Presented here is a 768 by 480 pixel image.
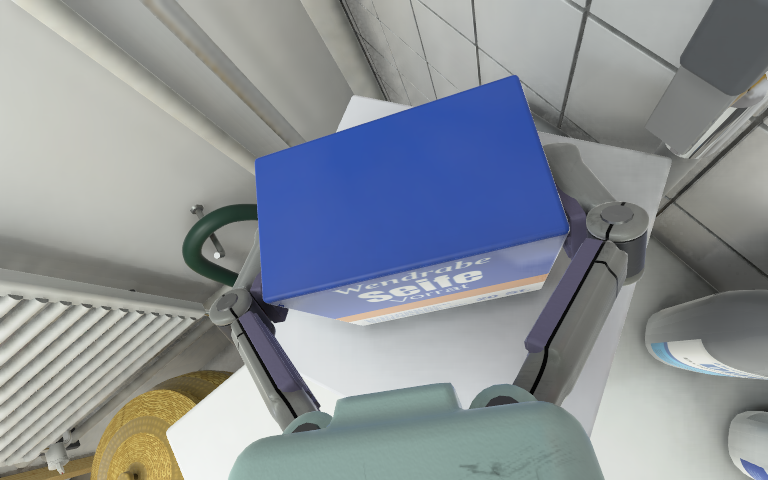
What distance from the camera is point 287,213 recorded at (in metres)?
0.11

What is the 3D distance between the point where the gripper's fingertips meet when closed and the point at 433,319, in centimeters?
6.3

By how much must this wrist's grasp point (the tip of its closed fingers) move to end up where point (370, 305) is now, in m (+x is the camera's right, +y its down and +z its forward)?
(-0.012, 0.031, 0.005)

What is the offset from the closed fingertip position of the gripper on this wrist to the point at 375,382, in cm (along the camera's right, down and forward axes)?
(-1.1, 7.1, 4.3)

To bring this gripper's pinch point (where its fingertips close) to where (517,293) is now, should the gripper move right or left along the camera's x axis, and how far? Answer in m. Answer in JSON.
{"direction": "right", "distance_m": 0.046}

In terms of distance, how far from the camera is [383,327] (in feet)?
0.58

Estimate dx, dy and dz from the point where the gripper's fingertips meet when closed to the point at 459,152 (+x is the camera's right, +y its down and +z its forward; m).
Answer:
(0.011, -0.013, -0.027)

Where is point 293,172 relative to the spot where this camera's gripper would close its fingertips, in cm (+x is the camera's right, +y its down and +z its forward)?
(-3.4, -1.0, -1.4)

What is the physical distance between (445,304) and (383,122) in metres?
0.08

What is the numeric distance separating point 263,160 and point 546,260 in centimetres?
8.7

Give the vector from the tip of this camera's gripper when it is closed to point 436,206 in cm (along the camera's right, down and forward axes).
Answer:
(0.5, 0.1, -3.0)

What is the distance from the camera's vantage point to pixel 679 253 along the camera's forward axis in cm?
34.9

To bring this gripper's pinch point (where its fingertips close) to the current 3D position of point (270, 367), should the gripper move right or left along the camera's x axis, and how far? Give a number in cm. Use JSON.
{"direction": "left", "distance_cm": 3.2}

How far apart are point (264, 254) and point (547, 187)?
0.07 metres

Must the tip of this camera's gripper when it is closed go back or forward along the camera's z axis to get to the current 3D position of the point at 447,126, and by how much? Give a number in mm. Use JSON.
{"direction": "back", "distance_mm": 24}

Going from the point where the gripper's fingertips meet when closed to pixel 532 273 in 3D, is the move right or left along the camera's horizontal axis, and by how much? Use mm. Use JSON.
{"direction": "right", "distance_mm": 39}

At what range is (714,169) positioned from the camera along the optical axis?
24.9 centimetres

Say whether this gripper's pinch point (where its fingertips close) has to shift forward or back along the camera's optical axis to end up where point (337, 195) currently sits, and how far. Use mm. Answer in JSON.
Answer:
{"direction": "back", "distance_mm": 21}

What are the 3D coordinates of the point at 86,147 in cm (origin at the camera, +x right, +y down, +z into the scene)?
(-45.0, -14.0, 60.3)

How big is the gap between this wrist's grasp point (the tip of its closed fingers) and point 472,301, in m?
0.06
